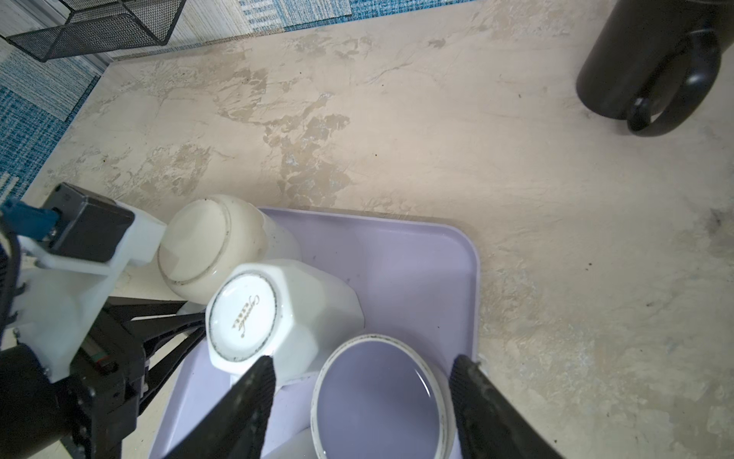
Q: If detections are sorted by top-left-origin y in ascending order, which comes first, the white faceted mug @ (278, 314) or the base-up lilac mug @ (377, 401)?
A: The white faceted mug.
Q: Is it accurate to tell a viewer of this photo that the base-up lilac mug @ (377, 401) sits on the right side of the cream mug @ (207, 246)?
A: Yes.
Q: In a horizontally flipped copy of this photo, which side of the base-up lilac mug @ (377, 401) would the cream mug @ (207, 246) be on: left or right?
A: Right.
